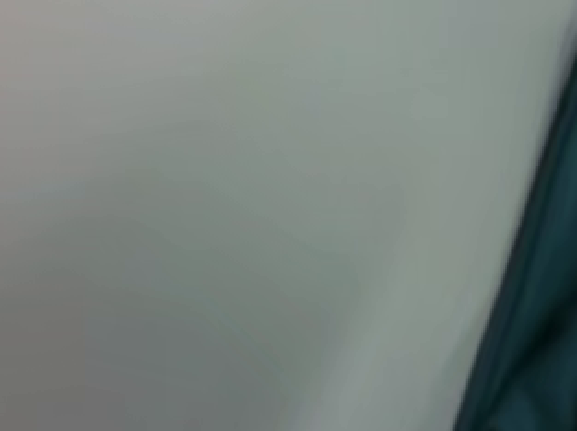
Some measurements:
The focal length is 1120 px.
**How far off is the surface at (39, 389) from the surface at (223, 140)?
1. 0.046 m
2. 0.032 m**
1

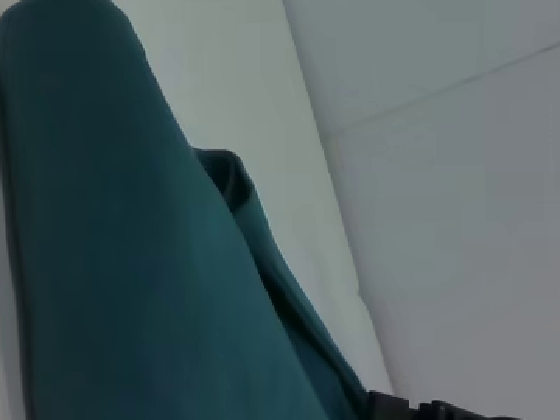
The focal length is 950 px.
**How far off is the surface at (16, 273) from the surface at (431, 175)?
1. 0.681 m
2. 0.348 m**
1

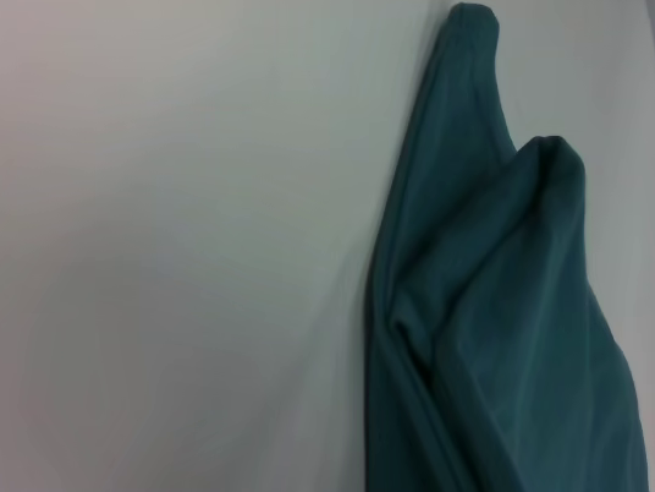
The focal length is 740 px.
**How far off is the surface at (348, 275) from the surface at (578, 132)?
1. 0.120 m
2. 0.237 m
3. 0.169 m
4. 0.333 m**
4

